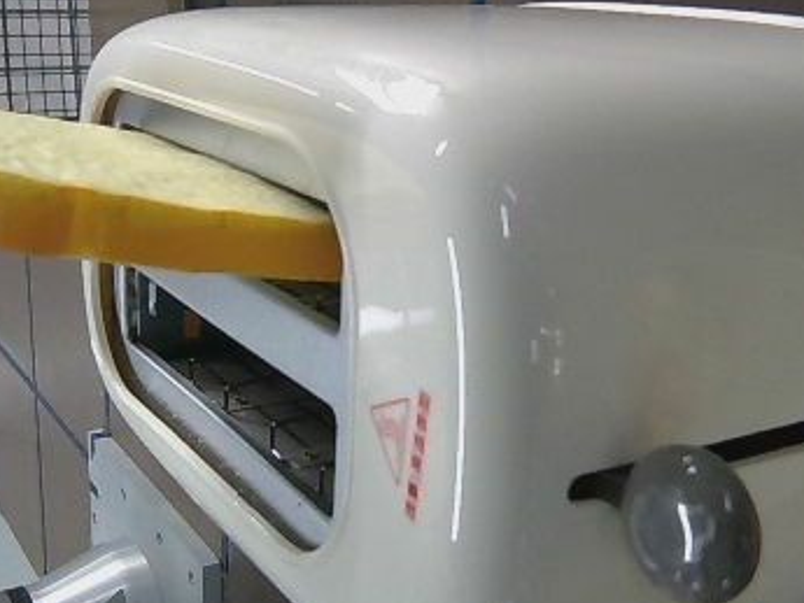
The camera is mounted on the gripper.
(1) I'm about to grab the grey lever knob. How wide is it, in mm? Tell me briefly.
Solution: 20 millimeters
